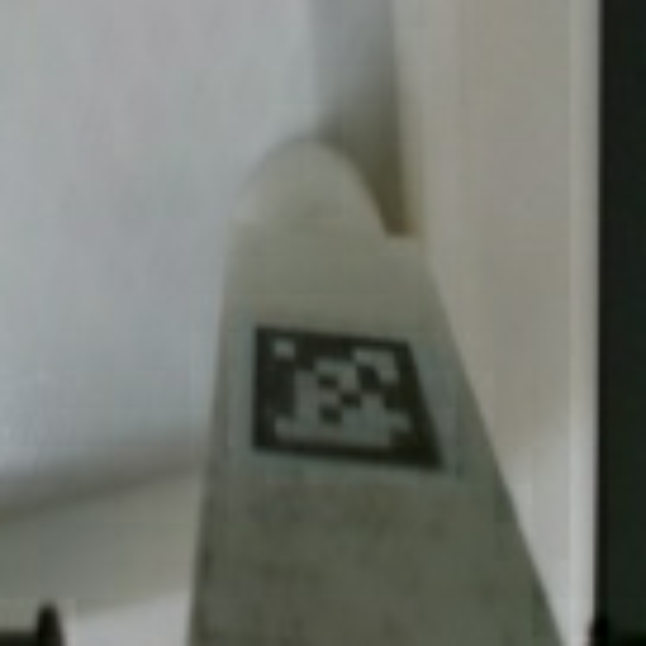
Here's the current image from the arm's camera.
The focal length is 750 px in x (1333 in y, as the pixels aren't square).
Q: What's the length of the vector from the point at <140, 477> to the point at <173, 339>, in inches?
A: 0.7 inches
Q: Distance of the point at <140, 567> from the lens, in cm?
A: 13.4 centimeters
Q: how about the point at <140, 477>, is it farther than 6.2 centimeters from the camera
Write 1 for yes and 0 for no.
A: 1
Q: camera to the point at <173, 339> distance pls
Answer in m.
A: 0.145 meters
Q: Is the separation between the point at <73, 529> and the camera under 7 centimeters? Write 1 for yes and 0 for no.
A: 0
